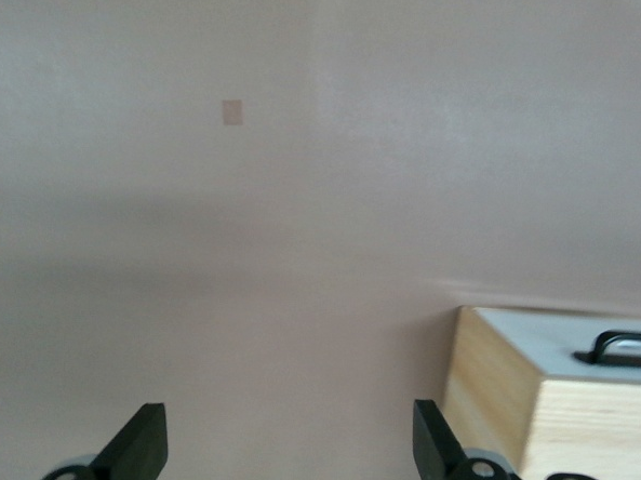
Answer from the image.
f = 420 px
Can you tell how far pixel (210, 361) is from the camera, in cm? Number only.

58.3

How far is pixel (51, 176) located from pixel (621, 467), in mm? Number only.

712

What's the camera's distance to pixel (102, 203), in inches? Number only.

20.9

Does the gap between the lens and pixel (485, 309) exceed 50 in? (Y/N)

N

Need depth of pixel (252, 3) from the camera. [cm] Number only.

49.3

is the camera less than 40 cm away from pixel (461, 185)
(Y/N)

N

